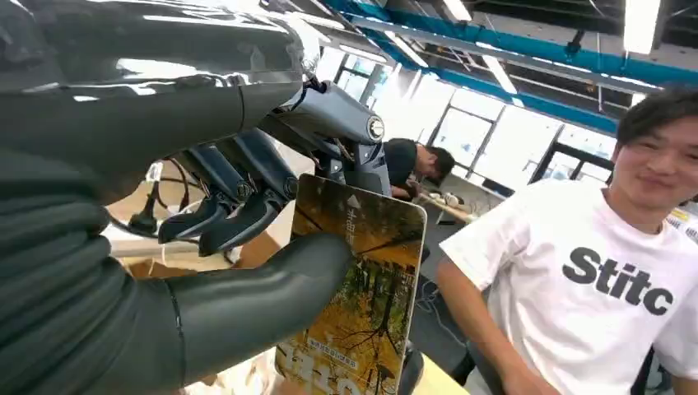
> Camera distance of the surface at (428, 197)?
225.7 cm.
